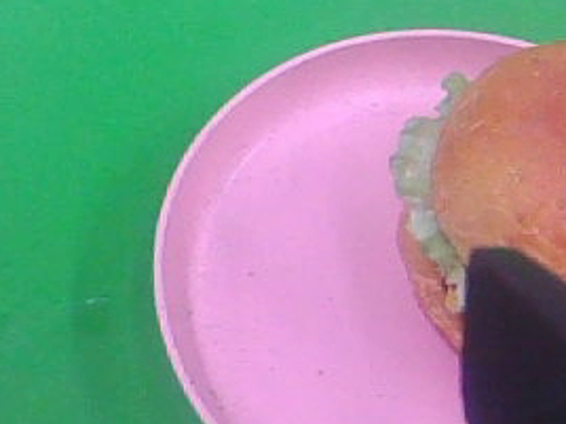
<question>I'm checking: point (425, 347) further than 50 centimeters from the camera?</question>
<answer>no</answer>
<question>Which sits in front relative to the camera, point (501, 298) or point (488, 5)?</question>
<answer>point (501, 298)</answer>
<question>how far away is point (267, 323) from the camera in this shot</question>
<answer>39 centimeters</answer>
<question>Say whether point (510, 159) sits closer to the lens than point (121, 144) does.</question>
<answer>yes</answer>
